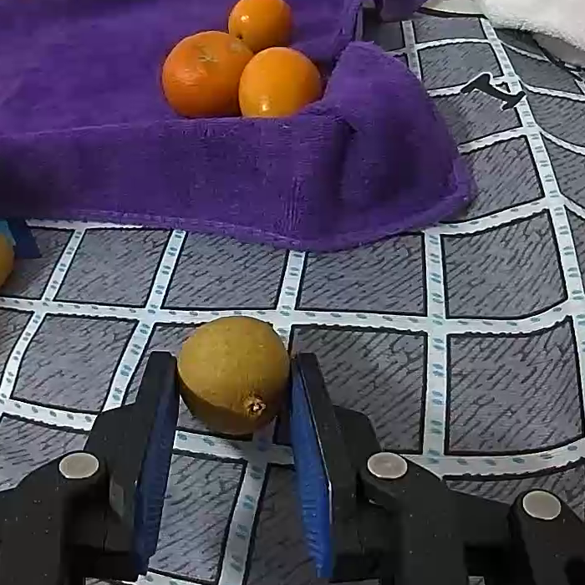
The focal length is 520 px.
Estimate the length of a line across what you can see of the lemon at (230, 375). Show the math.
Actual size ~ 2.8 cm
Opposite edges: (221, 433), (241, 316)
Size in the image = sqrt((241 - 221)**2 + (433 - 316)**2) = 119 px
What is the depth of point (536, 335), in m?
0.119
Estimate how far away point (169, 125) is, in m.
0.163
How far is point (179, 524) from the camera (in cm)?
11.2
